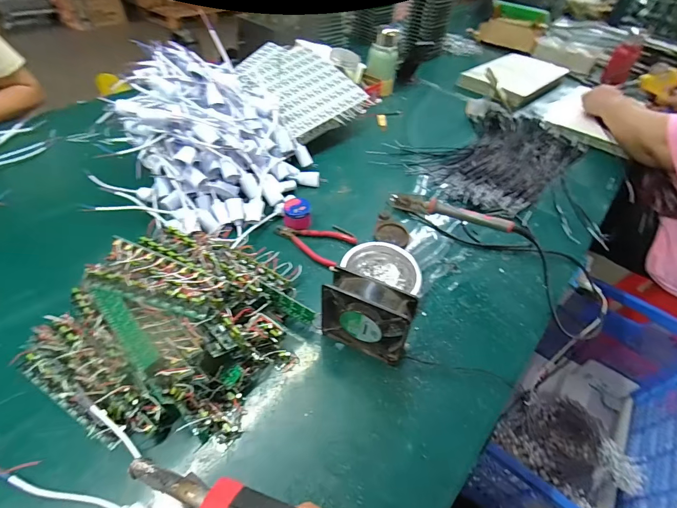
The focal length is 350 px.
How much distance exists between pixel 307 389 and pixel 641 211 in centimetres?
105.2

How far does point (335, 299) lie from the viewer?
45.9 centimetres

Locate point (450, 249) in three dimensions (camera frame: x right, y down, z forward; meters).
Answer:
(0.213, -0.009, 0.662)

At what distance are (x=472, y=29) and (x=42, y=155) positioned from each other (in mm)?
1758

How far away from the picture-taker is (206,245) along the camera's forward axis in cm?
51.1

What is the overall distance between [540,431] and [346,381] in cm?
91.2

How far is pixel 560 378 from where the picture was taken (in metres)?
1.221

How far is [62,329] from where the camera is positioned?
0.470m

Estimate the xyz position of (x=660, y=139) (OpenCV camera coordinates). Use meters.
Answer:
(0.750, -0.266, 0.811)

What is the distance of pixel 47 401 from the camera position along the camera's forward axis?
0.440 meters

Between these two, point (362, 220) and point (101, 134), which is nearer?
point (362, 220)

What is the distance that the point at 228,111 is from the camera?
0.685 metres

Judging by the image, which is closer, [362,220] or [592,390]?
[362,220]

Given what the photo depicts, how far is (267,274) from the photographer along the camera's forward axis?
0.567 metres

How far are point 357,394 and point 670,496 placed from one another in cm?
92.2

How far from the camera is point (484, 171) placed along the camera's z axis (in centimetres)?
78.3

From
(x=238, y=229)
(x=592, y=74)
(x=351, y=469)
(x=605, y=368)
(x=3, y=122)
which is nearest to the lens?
(x=351, y=469)

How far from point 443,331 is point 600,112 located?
90.3cm

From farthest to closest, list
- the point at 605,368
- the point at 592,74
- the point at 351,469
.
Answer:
the point at 592,74 → the point at 605,368 → the point at 351,469

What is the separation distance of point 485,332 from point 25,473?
1.994 ft

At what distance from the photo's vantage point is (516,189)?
2.496 feet

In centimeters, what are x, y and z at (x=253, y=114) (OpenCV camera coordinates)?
(-17.4, -28.5, 71.1)

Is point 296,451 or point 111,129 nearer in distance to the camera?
point 296,451
